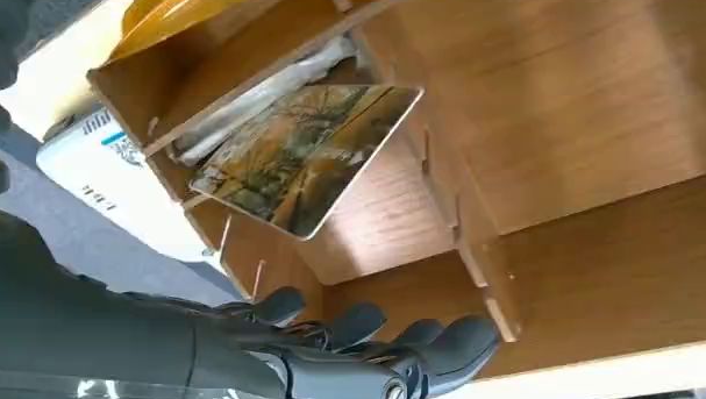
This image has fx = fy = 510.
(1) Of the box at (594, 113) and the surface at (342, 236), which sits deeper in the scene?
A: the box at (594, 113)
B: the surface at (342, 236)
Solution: B
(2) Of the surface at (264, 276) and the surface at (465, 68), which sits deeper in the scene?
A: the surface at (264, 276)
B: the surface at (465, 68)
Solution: A
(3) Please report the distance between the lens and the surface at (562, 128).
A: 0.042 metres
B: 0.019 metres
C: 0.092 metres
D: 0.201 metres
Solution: D
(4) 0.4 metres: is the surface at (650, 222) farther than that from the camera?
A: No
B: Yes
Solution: A
